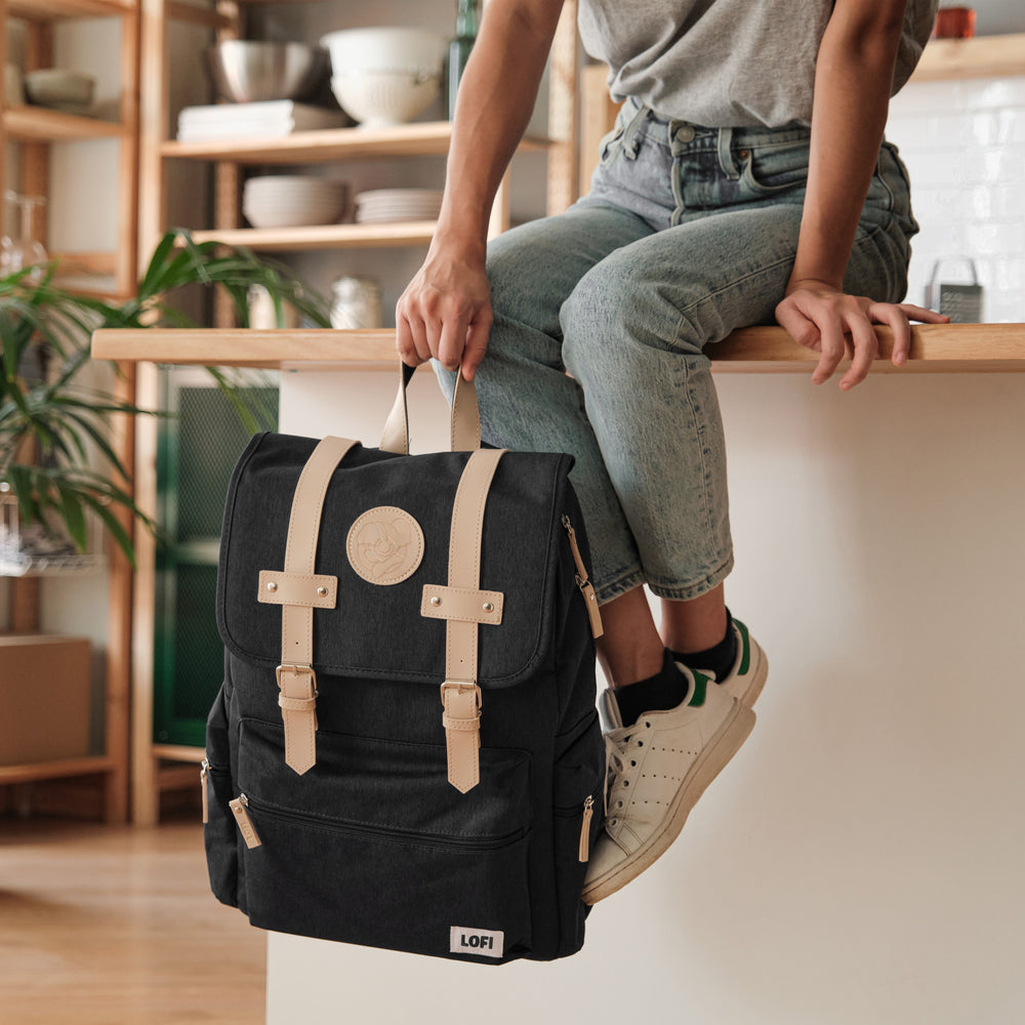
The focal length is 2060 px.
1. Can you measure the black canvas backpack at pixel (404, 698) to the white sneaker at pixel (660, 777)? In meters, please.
About 0.26 metres apart.
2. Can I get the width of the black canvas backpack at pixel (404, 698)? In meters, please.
Approximately 0.33 metres.
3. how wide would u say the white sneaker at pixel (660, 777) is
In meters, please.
It's about 0.10 metres across.
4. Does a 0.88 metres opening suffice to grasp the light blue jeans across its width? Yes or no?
yes
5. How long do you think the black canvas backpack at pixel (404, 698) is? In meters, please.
Best guess, 0.51 metres.
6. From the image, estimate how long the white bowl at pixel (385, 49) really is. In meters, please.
I'd guess 0.23 metres.
